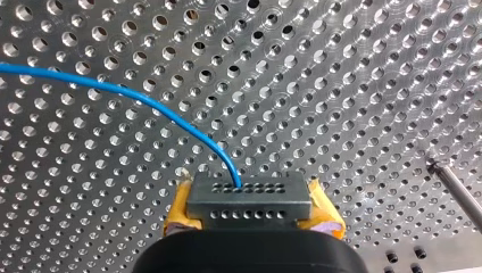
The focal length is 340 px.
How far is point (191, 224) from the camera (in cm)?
11.2
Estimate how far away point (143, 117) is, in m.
0.257
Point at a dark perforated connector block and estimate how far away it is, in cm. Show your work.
Position in the image: (265, 206)
Edge pixels: (187, 201), (309, 199)
Size in pixels = √((309 - 187)² + (201 - 199)²) = 122 px
True size ≈ 4.0 cm
Distance from the camera = focal length · true size / size in pixels = 340 · 4.0 / 122 = 11.1 cm
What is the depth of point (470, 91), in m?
0.256
